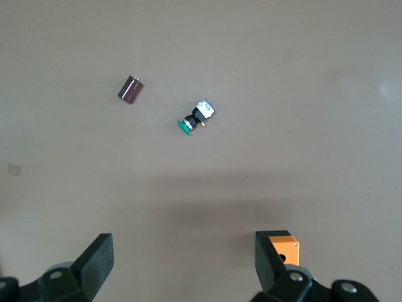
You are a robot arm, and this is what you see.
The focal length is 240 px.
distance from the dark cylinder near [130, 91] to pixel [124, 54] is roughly 8.6 cm
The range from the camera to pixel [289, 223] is 56.1 cm.
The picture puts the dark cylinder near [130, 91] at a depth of 50.7 cm.
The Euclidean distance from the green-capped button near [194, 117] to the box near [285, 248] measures 33.4 cm.
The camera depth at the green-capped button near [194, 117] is 51.4 cm.
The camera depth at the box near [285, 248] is 50.3 cm.
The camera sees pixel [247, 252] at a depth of 56.5 cm.
